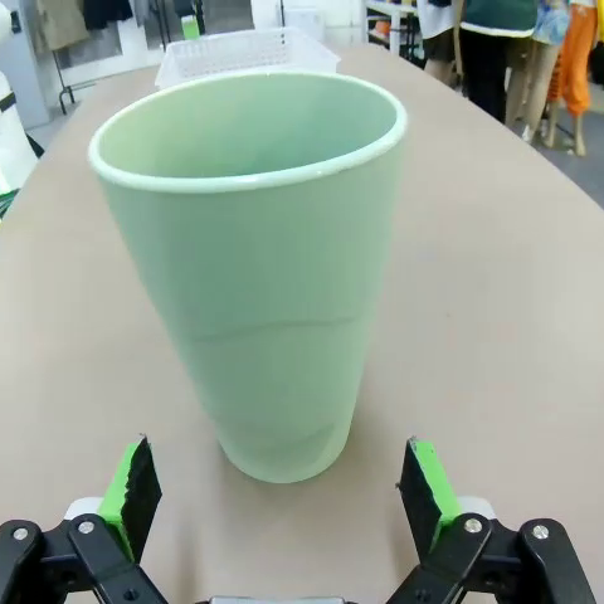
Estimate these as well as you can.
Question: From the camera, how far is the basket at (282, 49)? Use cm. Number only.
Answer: 67.2

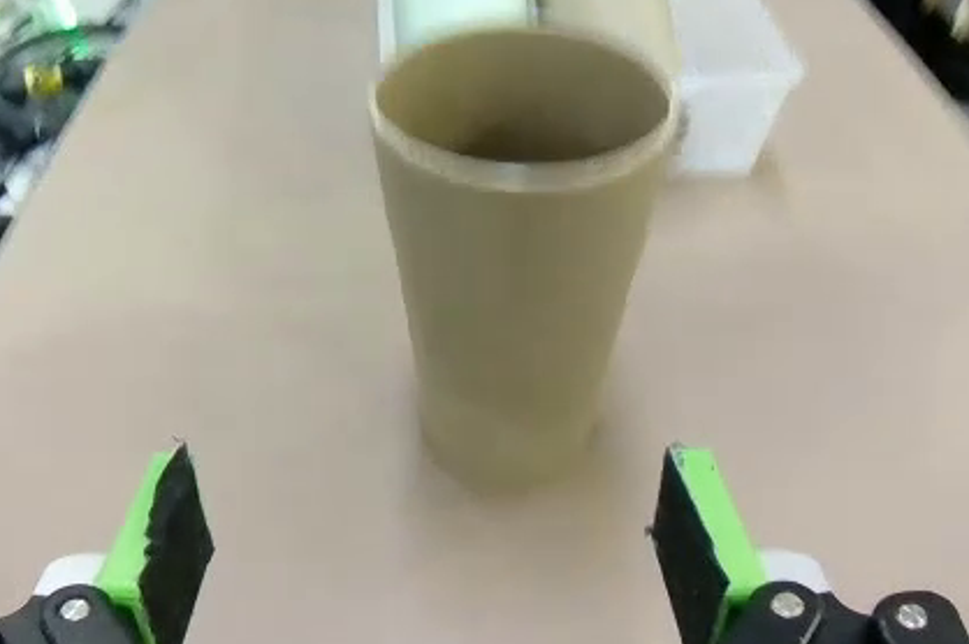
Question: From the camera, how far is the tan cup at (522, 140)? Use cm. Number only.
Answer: 27.9

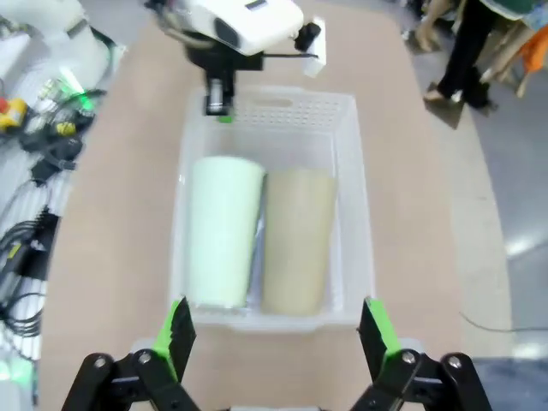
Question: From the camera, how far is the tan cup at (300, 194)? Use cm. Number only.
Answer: 31.8

